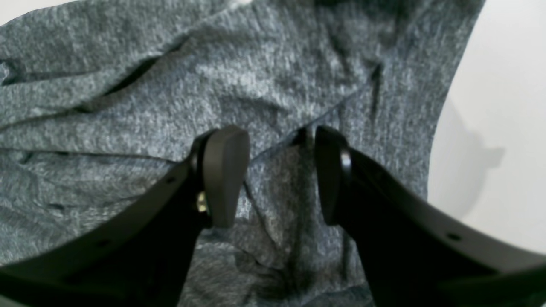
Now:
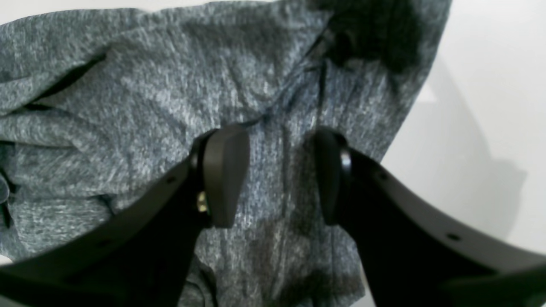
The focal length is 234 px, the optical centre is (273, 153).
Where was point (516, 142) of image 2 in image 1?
[445, 120]
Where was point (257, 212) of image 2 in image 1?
hidden
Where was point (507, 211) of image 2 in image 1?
[439, 183]
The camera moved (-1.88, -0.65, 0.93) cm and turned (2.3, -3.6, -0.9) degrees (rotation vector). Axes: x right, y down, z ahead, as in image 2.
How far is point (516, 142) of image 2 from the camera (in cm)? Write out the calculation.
In image 1: (445, 120)
Lens distortion: small
With the camera's turn undone = (445, 120) rotated by (-2.3, 3.6, 0.9) degrees = (468, 131)
Shift in x = 468 − 516 = -48 px
Pixels from centre = 468 − 273 = 195 px
Depth = (focal length × move right − pixels from centre × move ahead) ÷ shift = (234 × (-1.88) − 195 × 0.93) ÷ (-48) = (-439.92 − 181.35) ÷ (-48) = -621.27 ÷ (-48) = 12.9 cm
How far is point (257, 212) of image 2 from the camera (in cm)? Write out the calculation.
In image 1: hidden, so can't triangulate
Depth ≈ 13.0 cm
